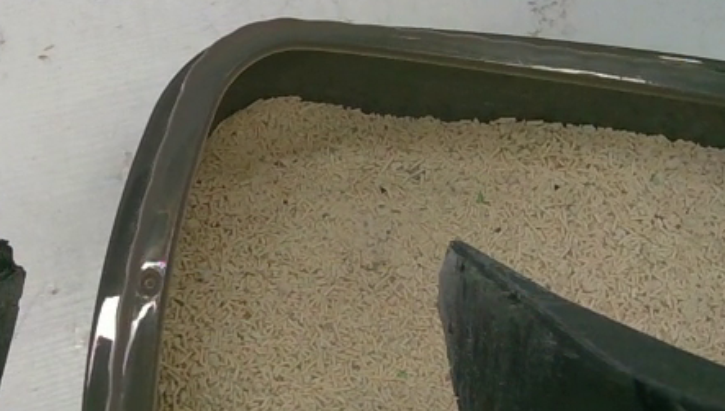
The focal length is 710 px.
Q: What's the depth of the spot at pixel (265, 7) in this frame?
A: That's 38.6 centimetres.
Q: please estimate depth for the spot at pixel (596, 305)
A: Looks like 35.1 centimetres.
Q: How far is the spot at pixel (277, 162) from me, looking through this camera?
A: Maybe 35.5 centimetres.
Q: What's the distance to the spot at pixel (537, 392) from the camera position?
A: 10.2 centimetres.
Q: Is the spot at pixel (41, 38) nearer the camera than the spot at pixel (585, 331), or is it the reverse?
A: The spot at pixel (585, 331) is closer.
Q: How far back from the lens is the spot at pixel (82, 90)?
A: Close to 36.2 centimetres.
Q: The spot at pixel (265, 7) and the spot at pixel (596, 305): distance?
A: Close to 22.6 centimetres.
